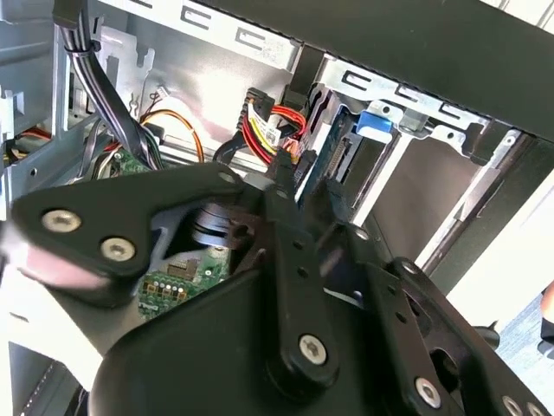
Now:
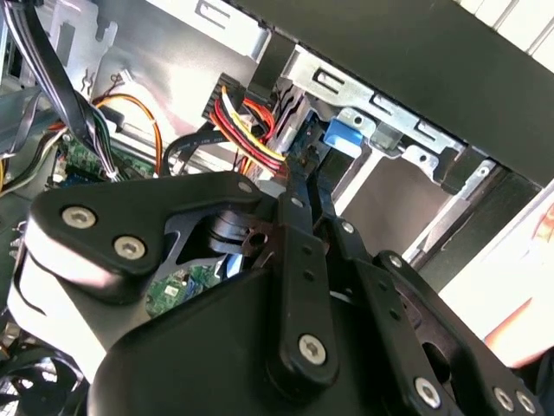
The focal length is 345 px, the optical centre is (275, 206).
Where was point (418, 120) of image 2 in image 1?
[442, 102]
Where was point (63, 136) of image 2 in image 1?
[115, 155]
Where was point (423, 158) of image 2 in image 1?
[451, 135]
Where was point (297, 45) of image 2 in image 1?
[325, 54]
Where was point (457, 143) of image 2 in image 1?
[481, 118]
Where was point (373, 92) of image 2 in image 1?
[397, 84]
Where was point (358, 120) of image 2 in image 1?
[386, 109]
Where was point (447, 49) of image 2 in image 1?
[462, 37]
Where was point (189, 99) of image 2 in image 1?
[221, 105]
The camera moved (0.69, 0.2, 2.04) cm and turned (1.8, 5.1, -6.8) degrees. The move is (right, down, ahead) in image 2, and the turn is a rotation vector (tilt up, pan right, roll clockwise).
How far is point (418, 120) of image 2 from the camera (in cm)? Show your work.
Same point in image 1: (442, 102)
Lens distortion: small
Without the rotation = (442, 102) rotated by (-1.8, -5.1, 6.8) degrees = (414, 135)
Parallax in y = 135 - 120 = 15 px
Pixels from centre = 135 - 206 = -71 px
Depth = (focal length · move down - pixels from centre · move ahead) / parallax = (345 · 0.2 - (-71) · 2.04) / 15 = (69 - (-144.84)) / 15 = 213.84 / 15 = 14.3 cm
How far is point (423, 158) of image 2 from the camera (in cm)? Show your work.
Same point in image 1: (451, 135)
Lens distortion: small
Without the rotation = (451, 135) rotated by (-1.8, -5.1, 6.8) degrees = (419, 167)
Parallax in y = 167 - 158 = 9 px, too small to triangulate
Depth by eye ≈ 15.4 cm
